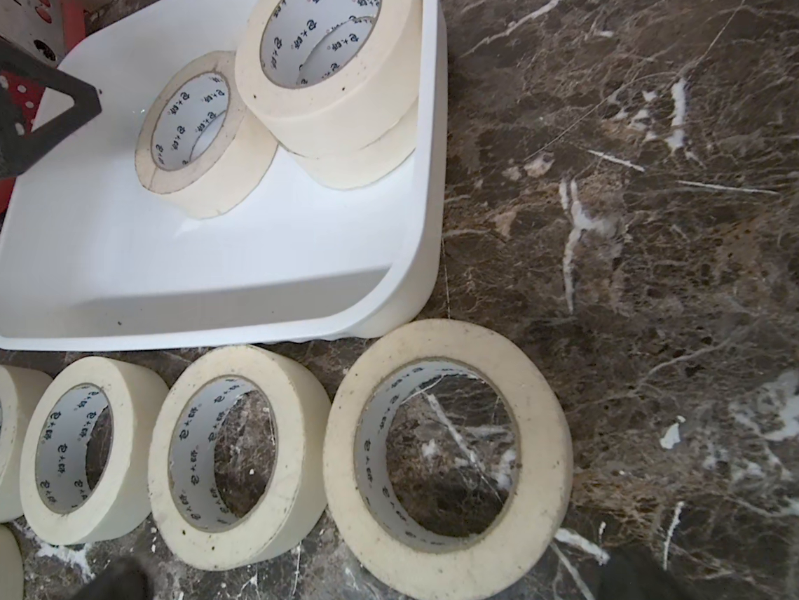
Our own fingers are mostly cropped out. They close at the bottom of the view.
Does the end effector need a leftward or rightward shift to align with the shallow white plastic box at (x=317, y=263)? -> Left
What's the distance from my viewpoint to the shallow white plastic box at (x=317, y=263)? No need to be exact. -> Roughly 315 millimetres
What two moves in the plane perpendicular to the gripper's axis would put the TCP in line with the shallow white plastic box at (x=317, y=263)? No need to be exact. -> 43 millimetres to the left; 28 millimetres down
